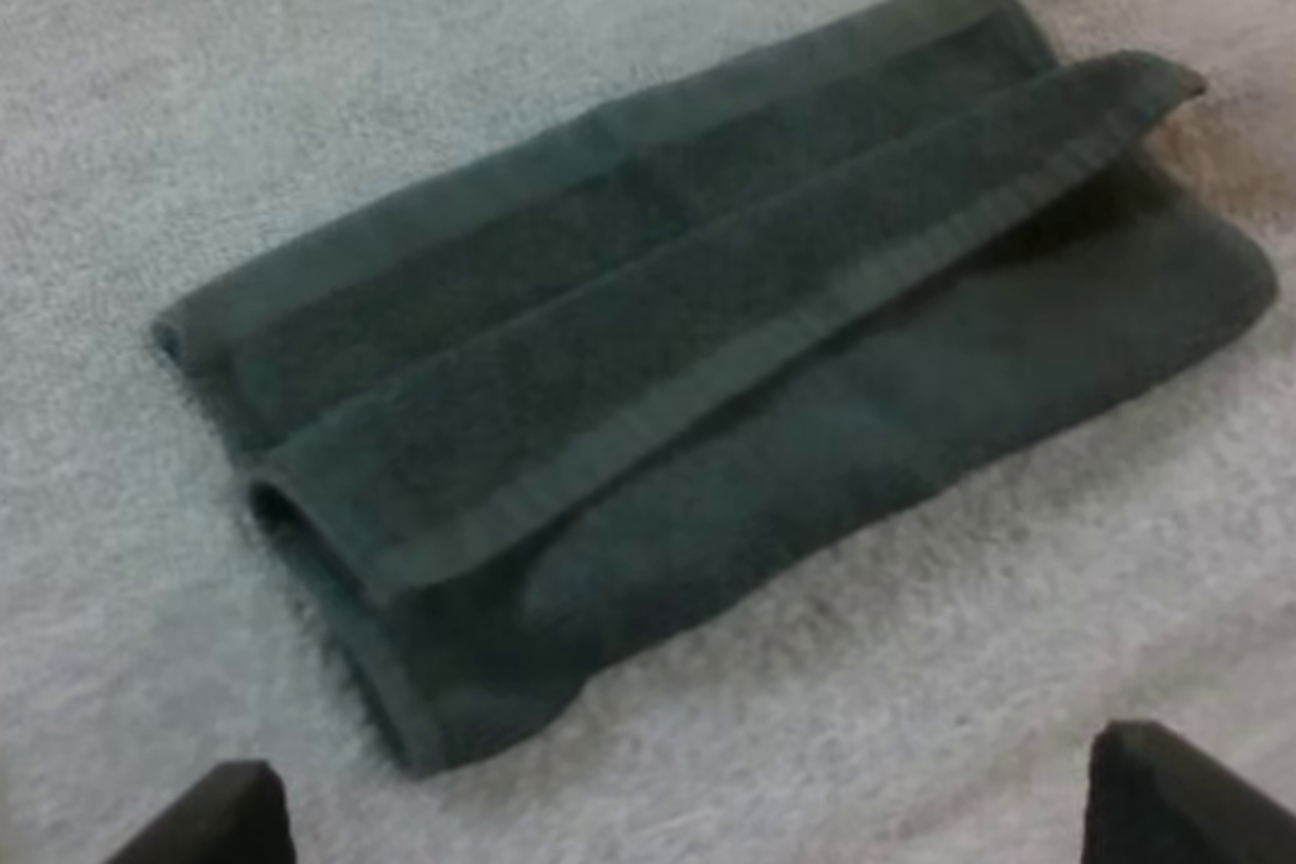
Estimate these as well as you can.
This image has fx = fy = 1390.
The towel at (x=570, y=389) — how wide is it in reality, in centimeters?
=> 12.8 centimeters
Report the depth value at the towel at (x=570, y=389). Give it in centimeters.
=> 33.4 centimeters
